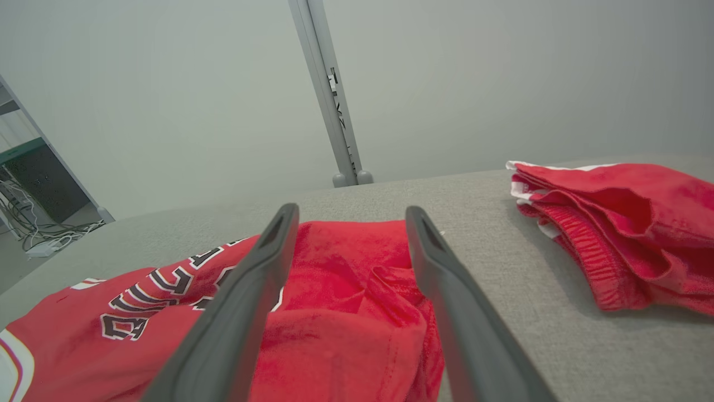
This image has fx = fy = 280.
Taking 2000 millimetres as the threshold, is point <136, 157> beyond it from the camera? no
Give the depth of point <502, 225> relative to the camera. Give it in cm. Its depth is about 26.3 centimetres.
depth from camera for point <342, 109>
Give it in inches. Point <342, 109> sits about 25.6 inches away.
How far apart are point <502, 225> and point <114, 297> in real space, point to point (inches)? About 14.3 inches apart.
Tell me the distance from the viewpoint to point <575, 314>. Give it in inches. It's about 6.9 inches away.
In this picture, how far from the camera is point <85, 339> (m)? Somewhere near 0.218 metres.
